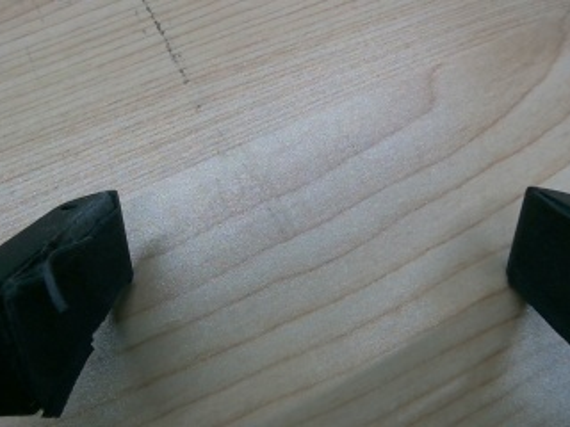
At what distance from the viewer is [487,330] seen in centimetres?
9.4

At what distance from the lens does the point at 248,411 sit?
0.088 meters

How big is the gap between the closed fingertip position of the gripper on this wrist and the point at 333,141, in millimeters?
24

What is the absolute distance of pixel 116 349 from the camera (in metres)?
0.094

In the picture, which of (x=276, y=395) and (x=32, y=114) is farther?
(x=32, y=114)

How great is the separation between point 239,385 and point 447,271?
0.060 m

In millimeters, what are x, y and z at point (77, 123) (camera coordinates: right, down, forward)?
(-63, -27, 118)

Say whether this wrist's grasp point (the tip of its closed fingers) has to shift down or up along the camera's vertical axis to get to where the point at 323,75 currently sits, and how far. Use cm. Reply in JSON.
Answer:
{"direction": "up", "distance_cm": 4.7}

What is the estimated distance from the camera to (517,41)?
129 mm

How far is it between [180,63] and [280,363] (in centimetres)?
9.8

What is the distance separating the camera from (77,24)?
0.133 meters

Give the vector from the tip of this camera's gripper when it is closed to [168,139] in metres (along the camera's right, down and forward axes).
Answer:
(-0.047, -0.024, 0.005)

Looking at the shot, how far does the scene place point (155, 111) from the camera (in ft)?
0.393

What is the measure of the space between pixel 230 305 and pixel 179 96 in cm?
6.7

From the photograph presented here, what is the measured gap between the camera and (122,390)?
0.091 m

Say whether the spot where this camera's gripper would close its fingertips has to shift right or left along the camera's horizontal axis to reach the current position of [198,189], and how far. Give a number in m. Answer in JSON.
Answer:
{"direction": "left", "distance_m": 0.036}

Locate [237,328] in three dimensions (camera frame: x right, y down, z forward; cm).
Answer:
(-1.2, 2.8, 9.6)

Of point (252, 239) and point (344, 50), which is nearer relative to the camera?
point (252, 239)

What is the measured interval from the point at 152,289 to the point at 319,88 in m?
0.078

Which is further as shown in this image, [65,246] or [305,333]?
[305,333]

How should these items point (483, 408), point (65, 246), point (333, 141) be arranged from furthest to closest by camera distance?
point (333, 141) → point (483, 408) → point (65, 246)

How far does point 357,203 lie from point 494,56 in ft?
0.240

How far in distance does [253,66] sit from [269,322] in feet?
0.266

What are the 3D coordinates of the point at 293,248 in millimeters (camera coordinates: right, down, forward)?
(2, 9, 103)

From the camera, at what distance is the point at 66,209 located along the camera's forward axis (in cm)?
7.8

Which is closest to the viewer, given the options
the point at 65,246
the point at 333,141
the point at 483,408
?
the point at 65,246

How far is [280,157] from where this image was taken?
0.372ft
